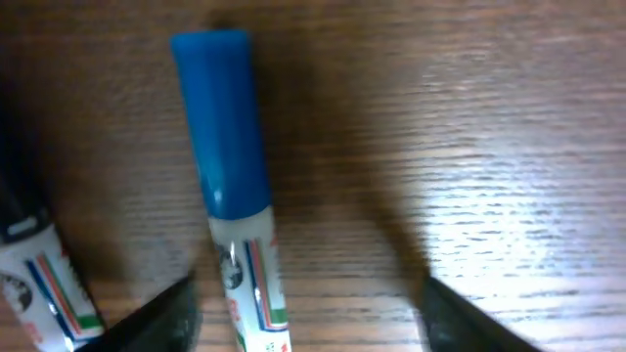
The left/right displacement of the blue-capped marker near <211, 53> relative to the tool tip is 2 cm to the left.
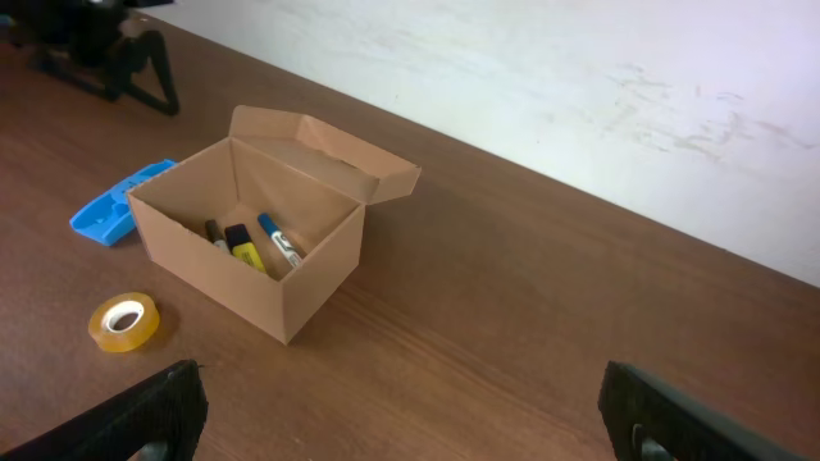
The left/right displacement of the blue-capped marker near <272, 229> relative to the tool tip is 17 cm to the left.
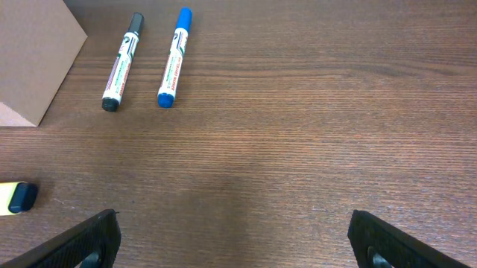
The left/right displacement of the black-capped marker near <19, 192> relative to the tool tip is 17 cm to the left.
